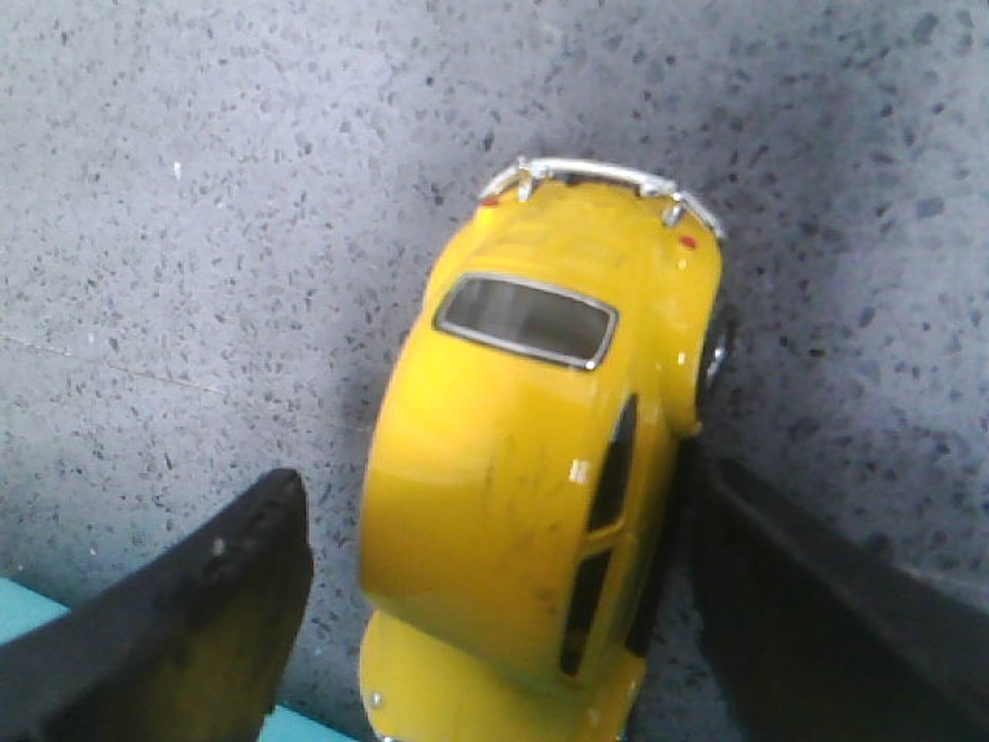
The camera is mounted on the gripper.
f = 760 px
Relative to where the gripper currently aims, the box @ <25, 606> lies 122 mm left and 65 mm down.
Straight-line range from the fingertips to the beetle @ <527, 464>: 24 mm.
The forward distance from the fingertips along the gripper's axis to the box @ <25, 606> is 69 mm.
